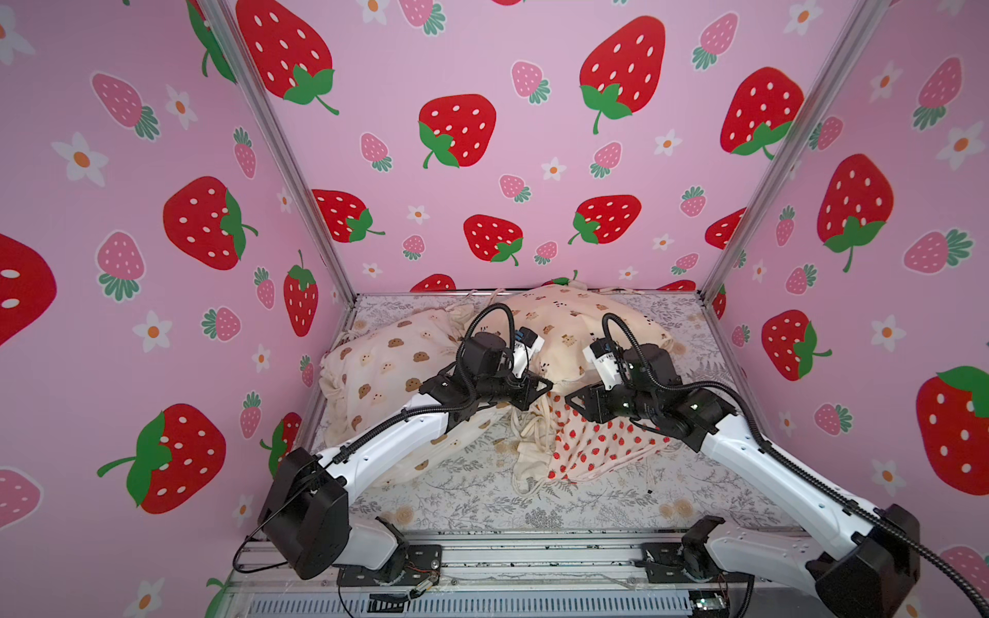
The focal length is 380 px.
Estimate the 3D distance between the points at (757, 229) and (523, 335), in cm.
80.5
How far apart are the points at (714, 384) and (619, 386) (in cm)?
15.4
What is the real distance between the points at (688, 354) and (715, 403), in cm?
59.4
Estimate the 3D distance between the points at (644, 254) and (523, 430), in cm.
67.1
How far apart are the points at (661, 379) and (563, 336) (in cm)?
28.3
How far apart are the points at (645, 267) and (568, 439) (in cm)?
64.6
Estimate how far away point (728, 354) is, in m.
1.155
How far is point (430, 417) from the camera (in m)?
0.545
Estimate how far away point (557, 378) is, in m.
0.783
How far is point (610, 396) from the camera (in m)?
0.671
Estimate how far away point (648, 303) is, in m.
1.232
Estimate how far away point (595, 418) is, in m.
0.665
